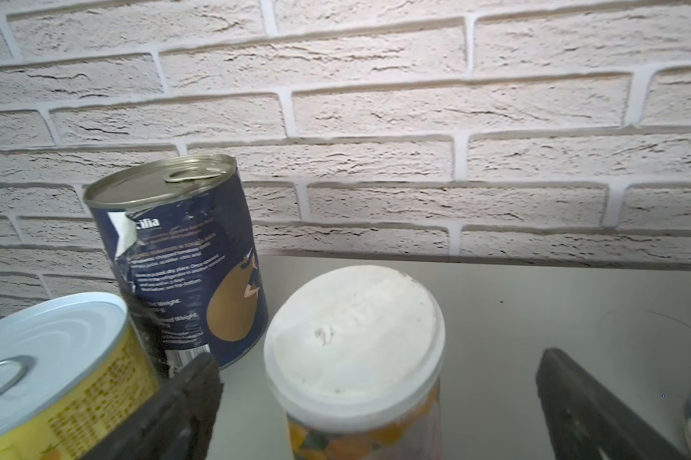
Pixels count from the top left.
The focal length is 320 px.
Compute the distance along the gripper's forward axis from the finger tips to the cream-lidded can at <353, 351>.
1.2 centimetres ahead.
